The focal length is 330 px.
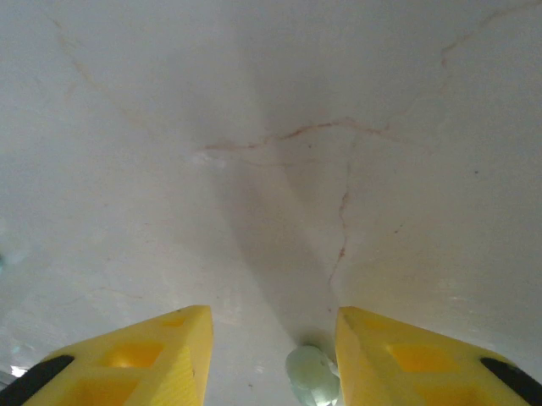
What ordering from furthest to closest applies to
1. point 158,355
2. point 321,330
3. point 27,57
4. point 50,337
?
point 50,337 → point 321,330 → point 27,57 → point 158,355

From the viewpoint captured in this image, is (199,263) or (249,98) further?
(199,263)

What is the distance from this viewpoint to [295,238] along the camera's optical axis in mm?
89

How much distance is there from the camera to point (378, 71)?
61mm

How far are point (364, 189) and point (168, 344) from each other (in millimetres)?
54

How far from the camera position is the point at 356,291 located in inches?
3.62

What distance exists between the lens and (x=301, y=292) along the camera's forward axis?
0.099 m

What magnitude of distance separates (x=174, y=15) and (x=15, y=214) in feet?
0.354

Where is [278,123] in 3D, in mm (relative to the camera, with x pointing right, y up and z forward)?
(2, 17, 73)

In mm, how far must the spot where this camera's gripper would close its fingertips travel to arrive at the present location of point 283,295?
11

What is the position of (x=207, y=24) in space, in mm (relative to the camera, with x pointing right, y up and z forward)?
(-12, 36, 67)

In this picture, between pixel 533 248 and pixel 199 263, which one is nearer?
pixel 533 248

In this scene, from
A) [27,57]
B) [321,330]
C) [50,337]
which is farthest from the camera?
[50,337]

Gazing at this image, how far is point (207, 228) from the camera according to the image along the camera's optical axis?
0.321 feet

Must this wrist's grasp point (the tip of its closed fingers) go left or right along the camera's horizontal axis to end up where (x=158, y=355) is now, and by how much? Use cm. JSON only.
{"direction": "left", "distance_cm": 2.3}

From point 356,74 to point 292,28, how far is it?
15 mm

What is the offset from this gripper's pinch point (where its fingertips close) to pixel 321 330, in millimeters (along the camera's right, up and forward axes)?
(15, -7, 12)

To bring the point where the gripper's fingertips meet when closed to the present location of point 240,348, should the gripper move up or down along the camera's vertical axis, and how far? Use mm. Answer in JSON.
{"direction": "down", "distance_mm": 22}

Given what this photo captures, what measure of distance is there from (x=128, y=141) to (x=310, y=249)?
57 millimetres

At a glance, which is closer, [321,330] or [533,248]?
[533,248]

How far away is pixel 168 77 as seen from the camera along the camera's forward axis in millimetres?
76

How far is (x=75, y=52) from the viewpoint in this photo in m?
0.080

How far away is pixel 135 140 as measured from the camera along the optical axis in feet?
0.291

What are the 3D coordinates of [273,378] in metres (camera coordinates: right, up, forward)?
(0.002, -0.070, 0.130)

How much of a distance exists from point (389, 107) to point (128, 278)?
109 mm

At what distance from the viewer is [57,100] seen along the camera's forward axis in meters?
0.090
